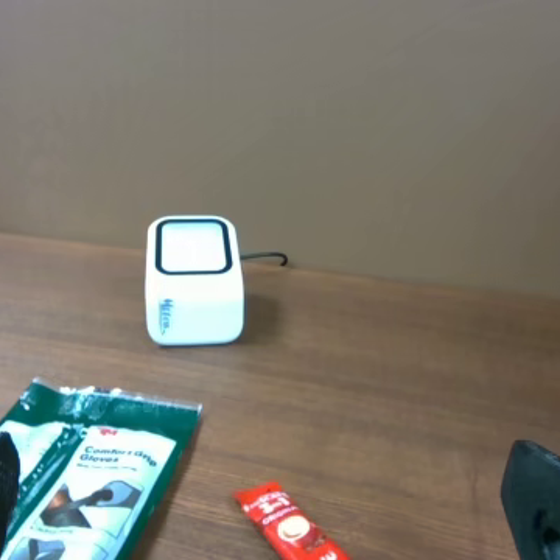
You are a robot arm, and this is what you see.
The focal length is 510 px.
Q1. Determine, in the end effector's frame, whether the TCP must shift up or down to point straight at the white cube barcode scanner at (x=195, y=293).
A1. down

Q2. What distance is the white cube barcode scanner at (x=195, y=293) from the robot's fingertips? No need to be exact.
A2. 360 millimeters

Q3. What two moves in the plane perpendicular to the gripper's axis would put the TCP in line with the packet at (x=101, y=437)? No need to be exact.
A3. left 107 millimeters, down 165 millimeters

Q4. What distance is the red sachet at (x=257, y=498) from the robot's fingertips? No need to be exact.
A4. 236 millimeters

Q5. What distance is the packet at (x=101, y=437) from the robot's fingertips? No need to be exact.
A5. 273 millimeters

